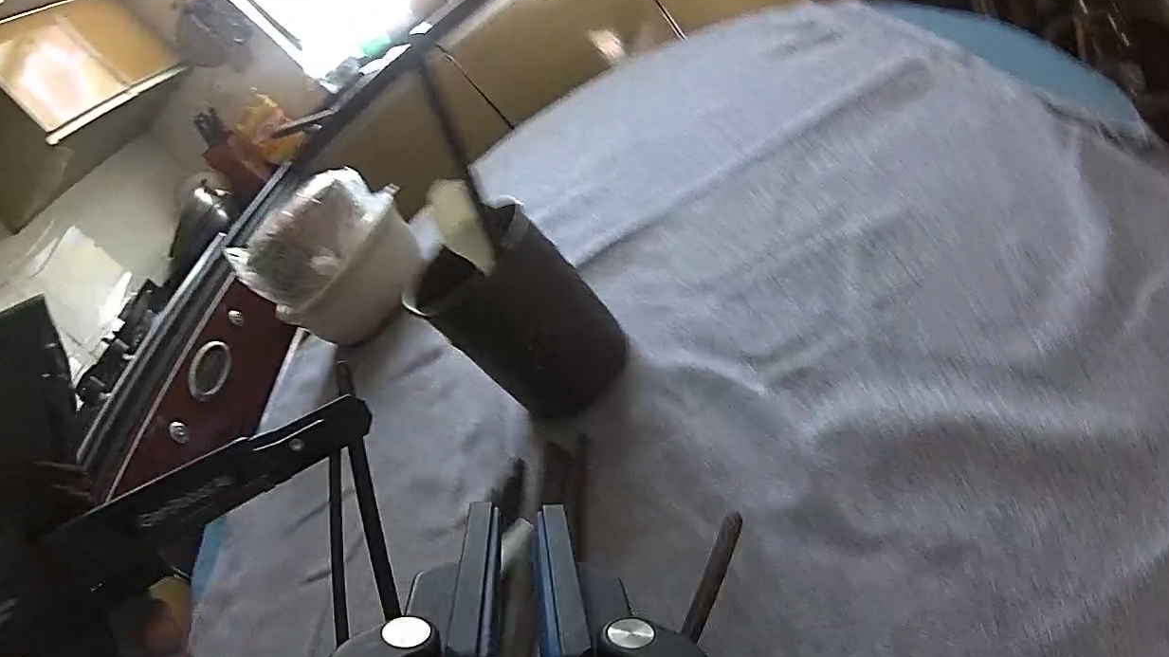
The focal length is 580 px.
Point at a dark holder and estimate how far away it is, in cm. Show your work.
Position in the image: (528, 319)
Edge pixels: (477, 365), (574, 268)
Apparent size = √((574 - 477)² + (365 - 268)²) = 137 px
Physical size ≈ 7.2 cm
Distance from the camera = focal length × physical size / apparent size = 580 × 7.2 / 137 = 30.5 cm
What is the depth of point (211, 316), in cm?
80.3
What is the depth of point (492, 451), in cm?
35.2
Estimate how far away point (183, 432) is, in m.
0.662
